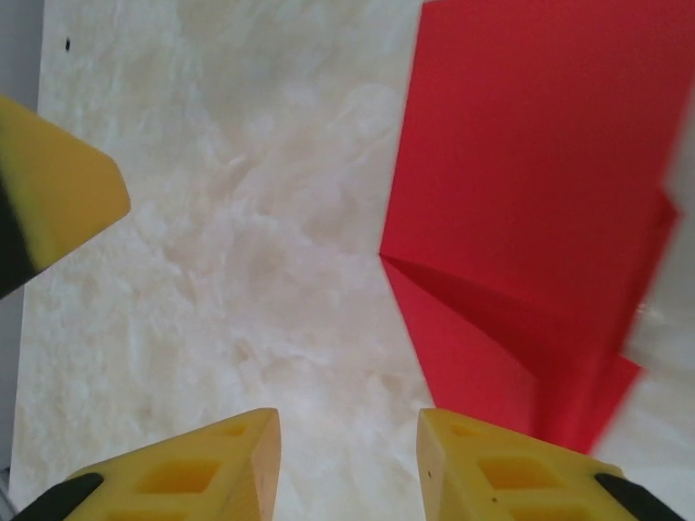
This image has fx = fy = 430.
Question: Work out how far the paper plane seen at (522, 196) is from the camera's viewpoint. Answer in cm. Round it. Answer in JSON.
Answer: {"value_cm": 15}

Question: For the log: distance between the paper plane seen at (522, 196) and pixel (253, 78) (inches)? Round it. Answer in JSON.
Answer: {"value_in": 6}

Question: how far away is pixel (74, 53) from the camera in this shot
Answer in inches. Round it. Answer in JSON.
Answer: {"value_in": 14}

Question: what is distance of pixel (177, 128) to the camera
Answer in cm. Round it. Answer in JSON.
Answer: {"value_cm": 27}

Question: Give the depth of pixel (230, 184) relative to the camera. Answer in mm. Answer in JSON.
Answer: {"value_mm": 237}

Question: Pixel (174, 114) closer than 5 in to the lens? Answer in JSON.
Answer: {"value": false}

